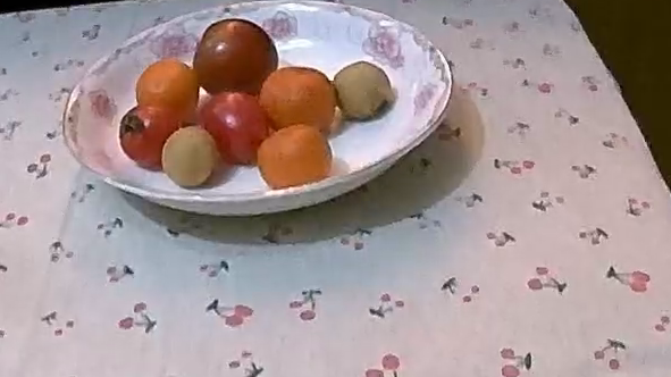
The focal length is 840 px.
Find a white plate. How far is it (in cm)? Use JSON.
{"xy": [319, 33], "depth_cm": 44.3}
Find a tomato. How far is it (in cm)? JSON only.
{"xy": [236, 119], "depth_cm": 37.4}
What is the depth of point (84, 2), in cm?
63.6
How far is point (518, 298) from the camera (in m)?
0.31
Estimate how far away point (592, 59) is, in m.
0.44
